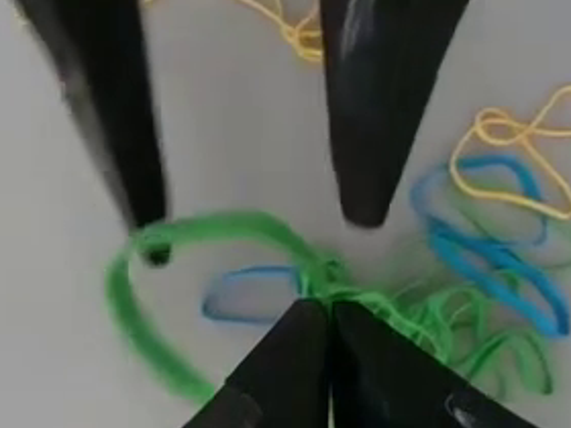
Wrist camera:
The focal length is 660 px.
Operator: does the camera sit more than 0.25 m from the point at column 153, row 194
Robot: No
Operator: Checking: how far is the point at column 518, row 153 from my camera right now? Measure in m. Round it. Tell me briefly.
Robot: Close to 0.34 m.
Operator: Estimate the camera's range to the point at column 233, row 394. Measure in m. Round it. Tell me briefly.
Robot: Around 0.07 m.
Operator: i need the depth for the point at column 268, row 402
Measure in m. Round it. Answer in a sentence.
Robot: It's roughly 0.07 m from the lens.
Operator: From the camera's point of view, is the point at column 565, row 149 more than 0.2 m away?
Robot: Yes
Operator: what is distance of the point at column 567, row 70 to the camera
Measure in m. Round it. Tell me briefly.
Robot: 0.35 m from the camera.
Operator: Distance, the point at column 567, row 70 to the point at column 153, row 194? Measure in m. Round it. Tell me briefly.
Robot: 0.30 m
